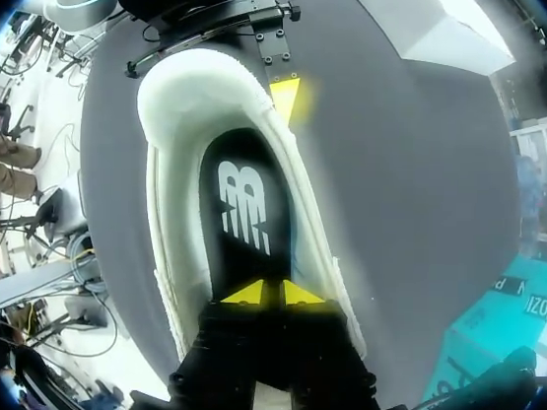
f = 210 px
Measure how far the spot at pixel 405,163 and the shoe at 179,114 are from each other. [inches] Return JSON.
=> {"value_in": 8}
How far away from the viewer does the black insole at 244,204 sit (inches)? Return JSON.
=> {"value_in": 5}
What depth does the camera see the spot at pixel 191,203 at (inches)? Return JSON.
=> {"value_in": 5}
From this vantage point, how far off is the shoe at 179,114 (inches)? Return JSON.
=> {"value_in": 3}
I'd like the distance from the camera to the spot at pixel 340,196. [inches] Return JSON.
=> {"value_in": 7}
